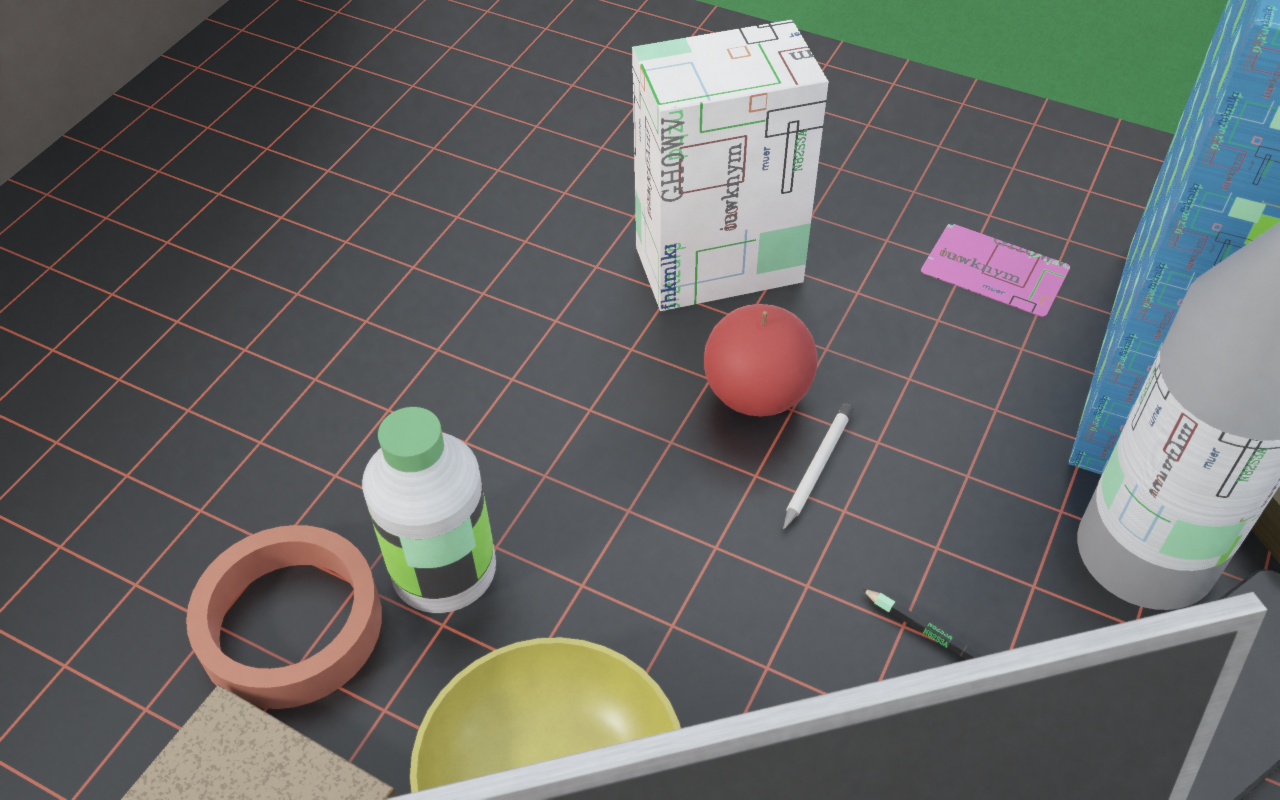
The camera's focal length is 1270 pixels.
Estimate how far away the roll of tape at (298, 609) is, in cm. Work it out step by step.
Real span ≈ 9.5 cm
Edge pixels: (199, 659), (371, 573)
Span in pixels = √((371 − 199)² + (659 − 573)²) = 192 px
Distance from the camera = focal length × real span ÷ span in pixels = 1270 × 9.5 ÷ 192 = 62.8 cm
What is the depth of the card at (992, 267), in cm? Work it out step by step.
Real span ≈ 8.5 cm
Edge pixels: (935, 247), (1057, 291)
Span in pixels = √((1057 − 935)² + (291 − 247)²) = 130 px
Distance from the camera = focal length × real span ÷ span in pixels = 1270 × 8.5 ÷ 130 = 83.0 cm
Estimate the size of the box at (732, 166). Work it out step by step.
Real span ≈ 17.1 cm
Edge pixels: (729, 30), (735, 295)
Span in pixels = √((735 − 729)² + (295 − 30)²) = 265 px
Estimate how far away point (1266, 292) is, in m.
0.525
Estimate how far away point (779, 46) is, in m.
0.732
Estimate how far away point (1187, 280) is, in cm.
61.2
